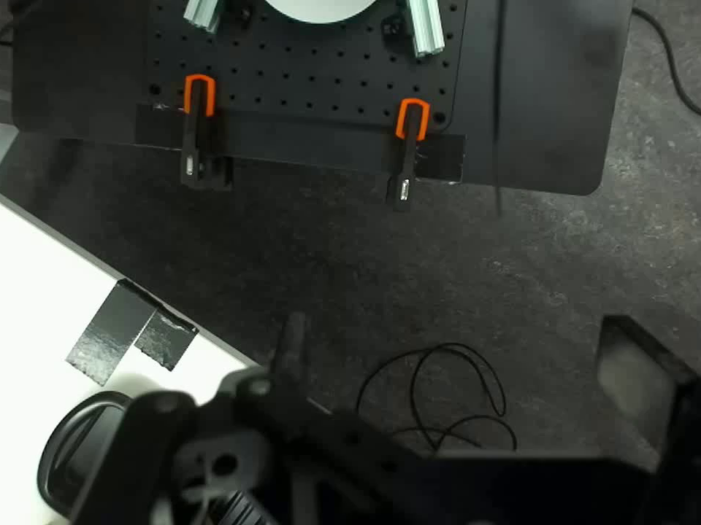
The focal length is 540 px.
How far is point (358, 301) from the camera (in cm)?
135.2
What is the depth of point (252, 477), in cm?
11.6
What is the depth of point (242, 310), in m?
1.37
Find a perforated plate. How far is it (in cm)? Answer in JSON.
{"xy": [296, 70], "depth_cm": 52.0}
